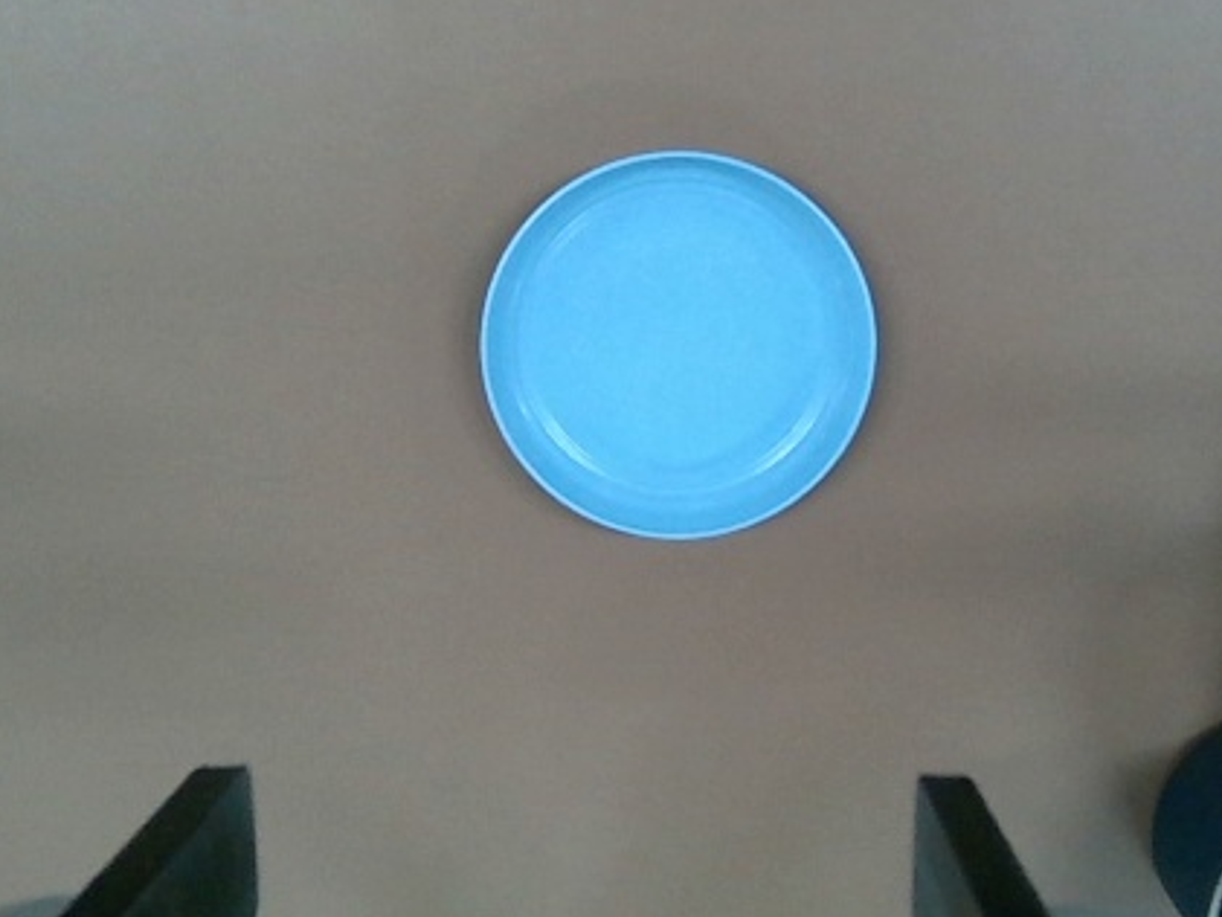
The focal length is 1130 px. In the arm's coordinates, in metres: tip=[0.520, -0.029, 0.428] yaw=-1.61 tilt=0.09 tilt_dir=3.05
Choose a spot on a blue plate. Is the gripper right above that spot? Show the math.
Blue plate: at (677, 323)
Where the gripper would land: (643, 337)
Error right in the image ≈ 0.018 m
Error up in the image ≈ 0.008 m
Image right, in the arm's axes = (cos(yaw), sin(yaw)) = (cos(-1.61), sin(-1.61)) = (-0.039, -0.999)
Image up, in the arm's axes = (-sin(yaw), cos(yaw)) = (0.999, -0.039)
Move = error right × image right + error up × image up = 0.018 × (-0.039, -0.999) + 0.008 × (0.999, -0.039) = (0.007, -0.018) m
Goal = tip + move = (0.520, -0.029) + (0.007, -0.018) = (0.527, -0.047) m
Length of the move = √(0.007² + (-0.018)²) = 0.019 m
Lined up (within 0.02 m)? 0.019 < 0.02, so yes
